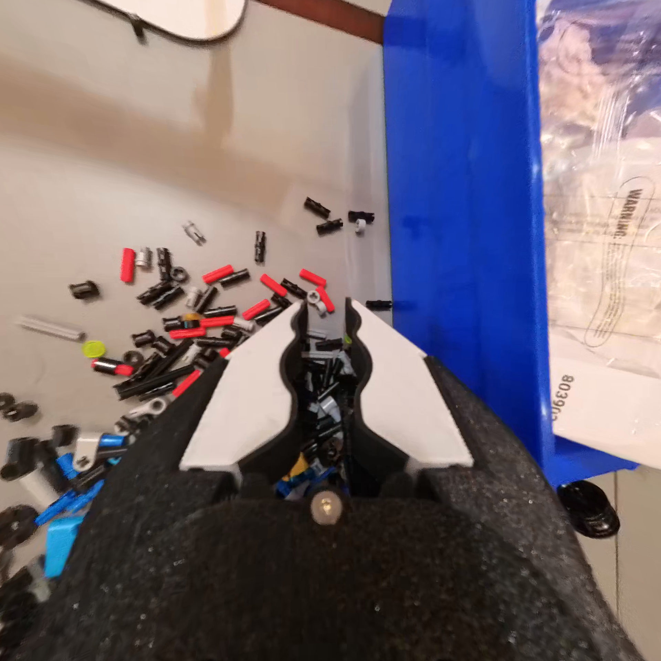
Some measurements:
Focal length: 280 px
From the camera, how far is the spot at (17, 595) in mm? About 115 mm
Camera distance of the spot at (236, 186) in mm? About 152 mm
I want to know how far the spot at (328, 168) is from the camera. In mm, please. About 168 mm
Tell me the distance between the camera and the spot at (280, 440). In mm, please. About 68 mm
